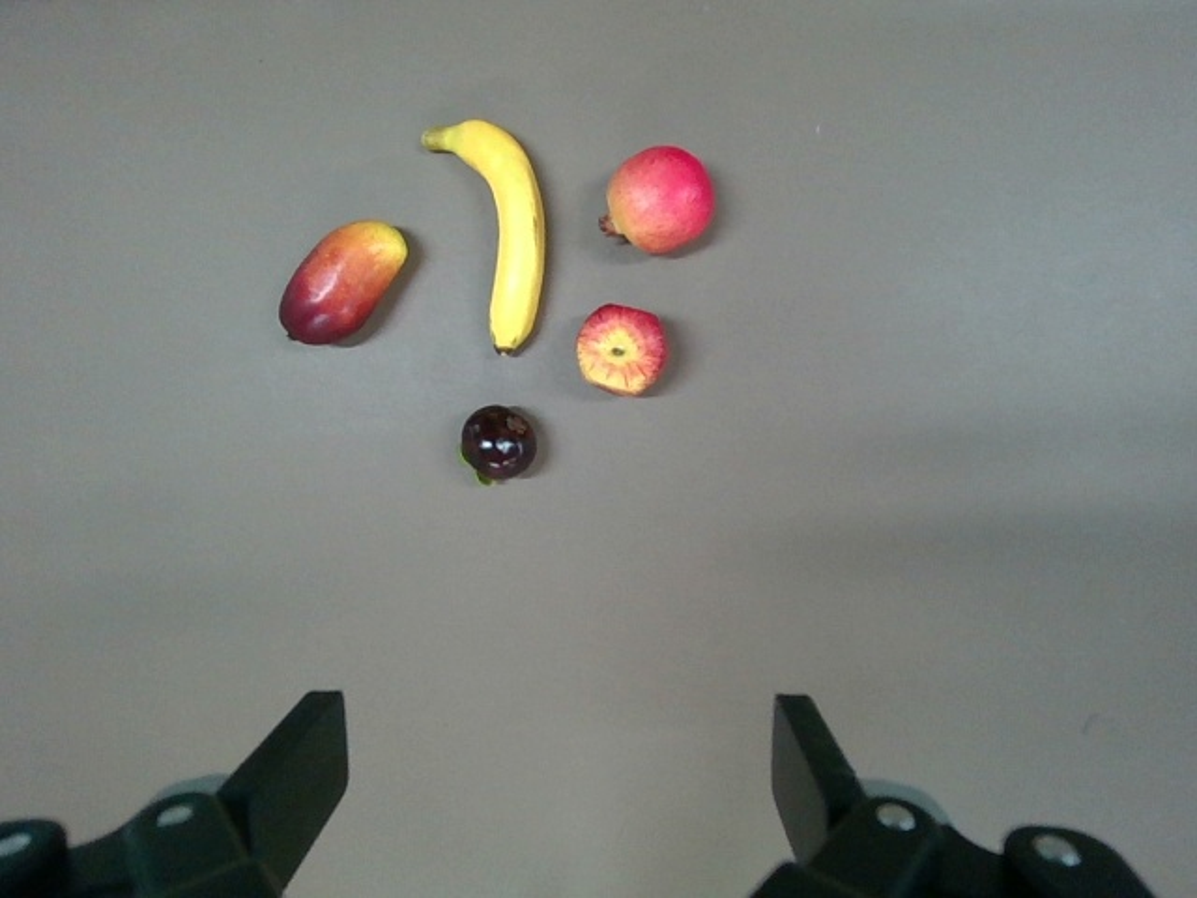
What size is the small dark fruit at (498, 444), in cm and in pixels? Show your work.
Real span ≈ 5.9 cm
Opposite edges: (480, 409), (514, 476)
Span in the image = √((514 − 480)² + (476 − 409)²) = 75 px
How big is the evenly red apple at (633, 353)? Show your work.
Real span ≈ 6.9 cm
Opposite edges: (578, 335), (665, 364)
Span in the image = √((665 − 578)² + (364 − 335)²) = 92 px
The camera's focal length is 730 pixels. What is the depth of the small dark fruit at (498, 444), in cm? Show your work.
Distance = focal length × real span / span in the image = 730 × 5.9 / 75 = 57.4 cm
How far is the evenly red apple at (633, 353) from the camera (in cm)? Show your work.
Distance = focal length × real span / span in the image = 730 × 6.9 / 92 = 54.8 cm
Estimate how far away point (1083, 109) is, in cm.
53.8
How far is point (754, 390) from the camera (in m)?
0.591
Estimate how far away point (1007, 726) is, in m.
0.601
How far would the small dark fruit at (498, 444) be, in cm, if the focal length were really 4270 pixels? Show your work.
Distance = focal length × real span / span in the image = 4270 × 5.9 / 75 = 335.9 cm
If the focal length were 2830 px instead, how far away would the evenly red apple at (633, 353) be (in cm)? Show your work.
Distance = focal length × real span / span in the image = 2830 × 6.9 / 92 = 212.2 cm
